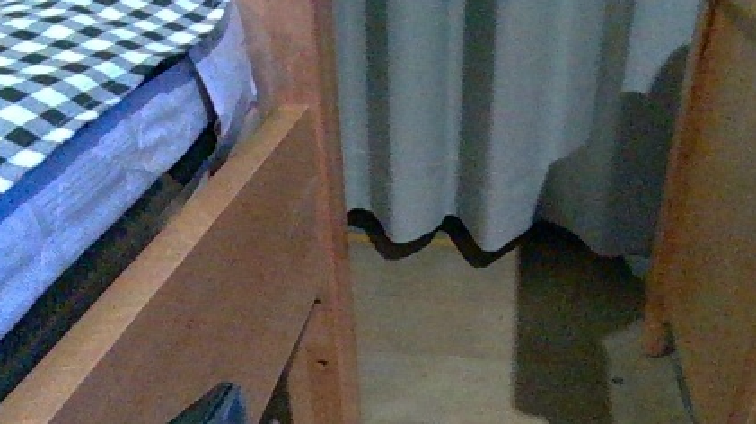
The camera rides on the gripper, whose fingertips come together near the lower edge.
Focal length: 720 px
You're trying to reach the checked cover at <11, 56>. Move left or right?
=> left
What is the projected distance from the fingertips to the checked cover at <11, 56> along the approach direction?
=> roughly 0.253 m
